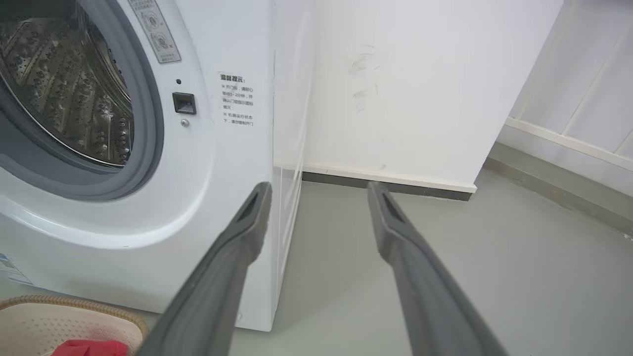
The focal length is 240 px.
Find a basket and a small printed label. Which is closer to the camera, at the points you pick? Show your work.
Basket: at (93, 318), depth ≈ 38.4 cm
Small printed label: at (238, 95), depth ≈ 23.3 cm
Depths: 23.3 < 38.4
Closer to the camera: small printed label
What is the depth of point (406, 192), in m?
0.989
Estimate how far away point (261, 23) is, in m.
0.199
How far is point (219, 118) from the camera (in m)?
0.247
